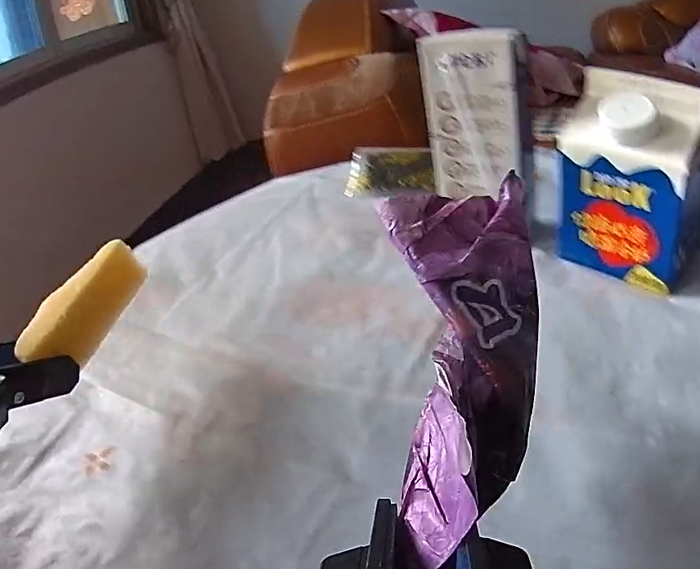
Prompt: What distance separates pixel (14, 273) from the camera?
Response: Depth: 4.6 ft.

Prompt: Tell me the distance from the viewpoint to pixel (364, 185).
Response: It's 1.3 ft away.

Prompt: Estimate the real-world distance between pixel (389, 166) and pixel (179, 179).
Response: It comes to 7.3 ft.

Prompt: How far from the camera would you say pixel (202, 110) is?
Response: About 8.0 ft.

